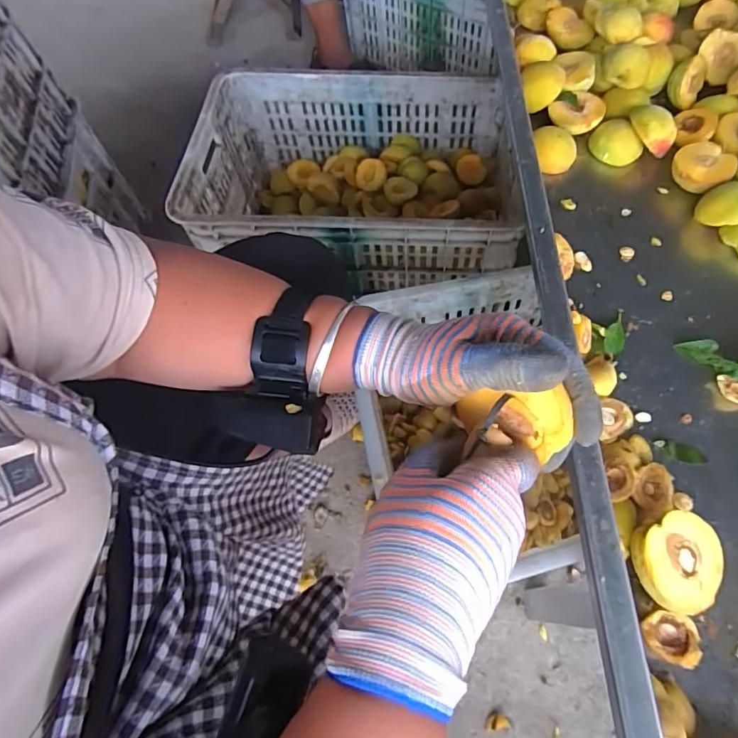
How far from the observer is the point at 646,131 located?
0.500 meters

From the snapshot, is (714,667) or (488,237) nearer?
(714,667)

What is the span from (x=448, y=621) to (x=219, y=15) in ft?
5.584

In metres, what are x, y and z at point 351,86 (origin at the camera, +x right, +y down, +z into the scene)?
(-0.029, -0.532, 0.866)

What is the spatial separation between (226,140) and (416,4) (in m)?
0.594

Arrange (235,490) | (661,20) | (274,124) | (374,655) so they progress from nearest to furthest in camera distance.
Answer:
1. (374,655)
2. (235,490)
3. (661,20)
4. (274,124)

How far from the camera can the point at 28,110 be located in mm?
711

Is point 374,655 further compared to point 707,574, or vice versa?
point 707,574

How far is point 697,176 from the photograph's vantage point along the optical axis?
0.477 metres

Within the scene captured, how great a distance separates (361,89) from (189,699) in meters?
0.909

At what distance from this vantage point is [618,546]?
31.6 cm

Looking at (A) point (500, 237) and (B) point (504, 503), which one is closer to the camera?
(B) point (504, 503)

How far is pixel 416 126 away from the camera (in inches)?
36.41

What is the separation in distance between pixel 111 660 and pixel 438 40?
1.276 meters

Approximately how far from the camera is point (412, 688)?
20.3 centimetres

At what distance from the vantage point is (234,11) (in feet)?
4.711

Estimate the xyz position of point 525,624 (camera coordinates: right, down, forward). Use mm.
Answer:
(231, 363, 712)

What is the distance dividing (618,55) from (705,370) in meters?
0.407

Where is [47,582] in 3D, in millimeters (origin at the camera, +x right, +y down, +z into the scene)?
(-133, 88, 230)

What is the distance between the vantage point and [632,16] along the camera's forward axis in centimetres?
55.7

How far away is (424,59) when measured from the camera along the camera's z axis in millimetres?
1159

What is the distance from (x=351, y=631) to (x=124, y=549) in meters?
0.219

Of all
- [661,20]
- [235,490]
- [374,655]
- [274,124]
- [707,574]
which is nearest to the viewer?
[374,655]
